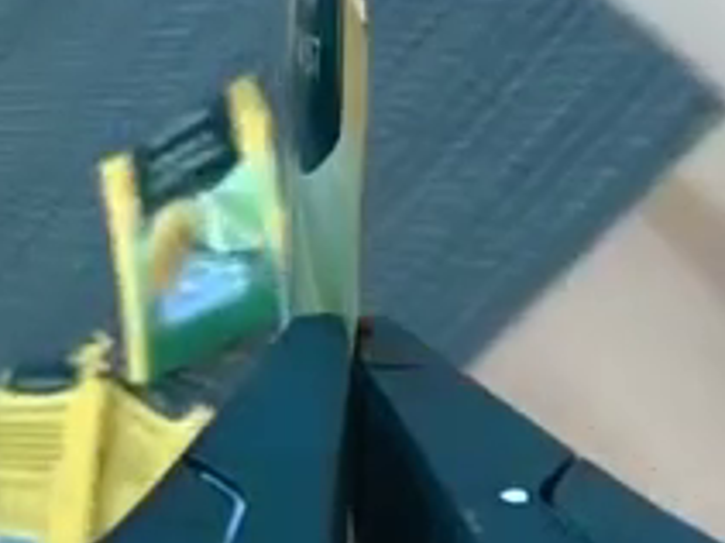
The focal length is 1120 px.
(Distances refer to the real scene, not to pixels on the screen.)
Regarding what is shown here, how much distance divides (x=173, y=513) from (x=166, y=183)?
0.284 metres

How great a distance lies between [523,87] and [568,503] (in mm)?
224

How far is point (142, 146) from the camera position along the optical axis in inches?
14.00

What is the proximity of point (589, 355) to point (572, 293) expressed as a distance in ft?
0.049

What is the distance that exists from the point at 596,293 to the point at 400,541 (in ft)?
0.611

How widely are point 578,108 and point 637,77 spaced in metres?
0.015

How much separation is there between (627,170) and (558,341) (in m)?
0.043

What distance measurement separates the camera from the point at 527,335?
10.71 inches

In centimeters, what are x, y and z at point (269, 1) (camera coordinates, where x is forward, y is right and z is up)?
(34.0, -2.9, 8.4)

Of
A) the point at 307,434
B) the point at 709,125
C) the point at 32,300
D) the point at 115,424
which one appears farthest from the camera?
the point at 32,300

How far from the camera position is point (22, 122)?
399 mm

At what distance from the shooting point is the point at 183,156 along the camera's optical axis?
344 millimetres

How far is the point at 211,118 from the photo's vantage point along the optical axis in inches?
13.41

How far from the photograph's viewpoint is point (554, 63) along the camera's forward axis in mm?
282

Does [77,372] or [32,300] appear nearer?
[77,372]

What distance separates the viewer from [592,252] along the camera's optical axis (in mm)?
267

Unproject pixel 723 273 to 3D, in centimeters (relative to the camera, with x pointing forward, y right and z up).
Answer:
(25.0, 7.7, 0.0)

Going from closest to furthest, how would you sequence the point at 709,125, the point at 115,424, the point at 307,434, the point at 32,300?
the point at 307,434 → the point at 709,125 → the point at 115,424 → the point at 32,300

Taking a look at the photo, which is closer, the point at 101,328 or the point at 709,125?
the point at 709,125

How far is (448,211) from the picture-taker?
29.0 centimetres

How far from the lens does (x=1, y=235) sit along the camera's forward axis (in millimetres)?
393

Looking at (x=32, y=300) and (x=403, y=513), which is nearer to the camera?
(x=403, y=513)

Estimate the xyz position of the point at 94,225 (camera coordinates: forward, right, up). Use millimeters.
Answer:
(364, -89, 15)
